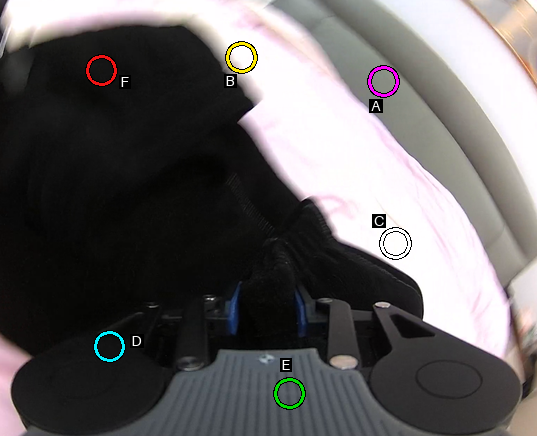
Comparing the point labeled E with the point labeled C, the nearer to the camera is the point labeled E.
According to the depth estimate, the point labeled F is 0.131 m from the camera.
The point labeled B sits 0.462 m from the camera.
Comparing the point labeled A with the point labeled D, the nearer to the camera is the point labeled D.
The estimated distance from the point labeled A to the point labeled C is 0.885 m.
